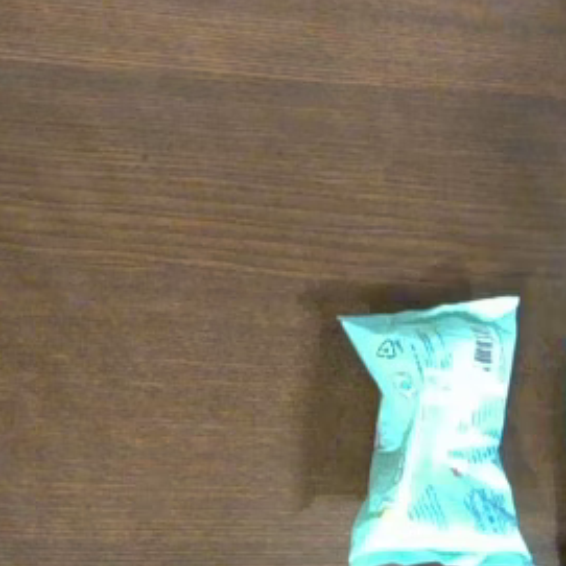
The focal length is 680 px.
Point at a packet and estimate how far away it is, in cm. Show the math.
Pixel: (437, 354)
Edge pixels: (425, 312), (441, 562)
Size in the image = sqrt((441 - 425)**2 + (562 - 312)**2) = 251 px
True size ~ 10.9 cm
Depth = focal length * true size / size in the image = 680 * 10.9 / 251 = 29.5 cm
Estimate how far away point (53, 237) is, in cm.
33.1
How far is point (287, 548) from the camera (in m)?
0.317
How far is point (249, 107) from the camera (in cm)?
34.7
